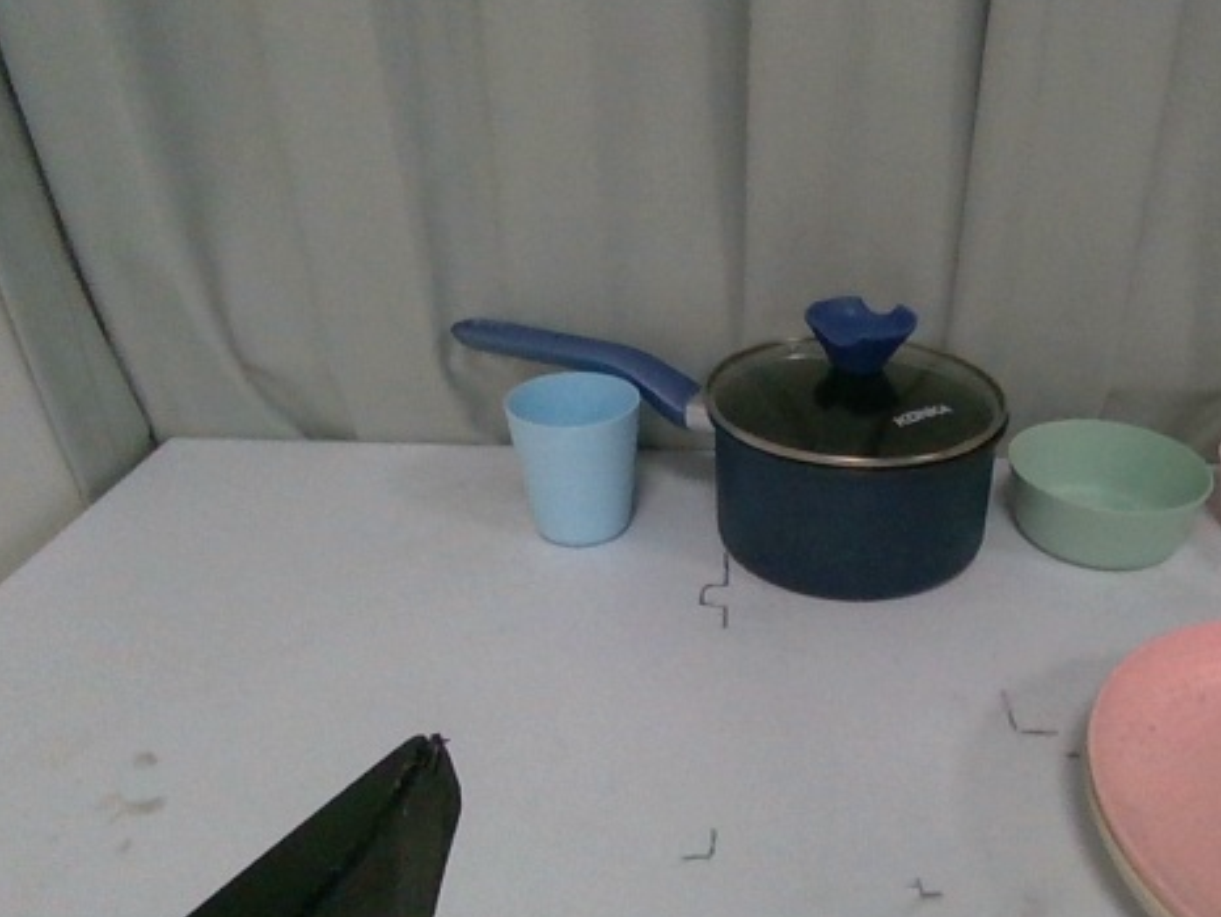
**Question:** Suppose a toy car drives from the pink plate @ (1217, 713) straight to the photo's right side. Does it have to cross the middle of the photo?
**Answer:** no

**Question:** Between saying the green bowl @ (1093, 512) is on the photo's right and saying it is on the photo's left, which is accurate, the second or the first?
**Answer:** the first

